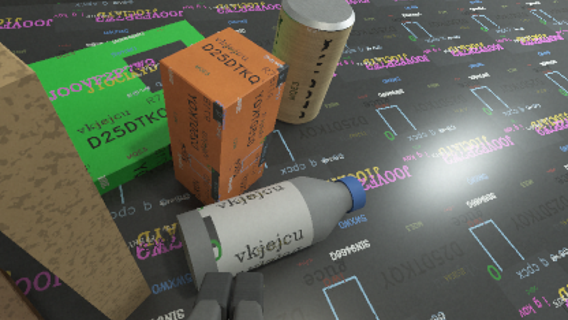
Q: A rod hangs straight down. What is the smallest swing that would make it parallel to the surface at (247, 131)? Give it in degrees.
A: 0
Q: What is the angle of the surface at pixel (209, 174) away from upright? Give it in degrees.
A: 0
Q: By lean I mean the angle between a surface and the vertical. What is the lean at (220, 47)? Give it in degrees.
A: 90
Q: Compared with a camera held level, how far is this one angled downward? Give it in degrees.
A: 52
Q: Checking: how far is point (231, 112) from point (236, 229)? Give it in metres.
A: 0.081
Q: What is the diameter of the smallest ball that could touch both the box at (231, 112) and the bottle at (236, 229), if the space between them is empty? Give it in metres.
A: 0.004
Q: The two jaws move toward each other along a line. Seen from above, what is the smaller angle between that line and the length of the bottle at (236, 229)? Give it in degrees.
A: 24
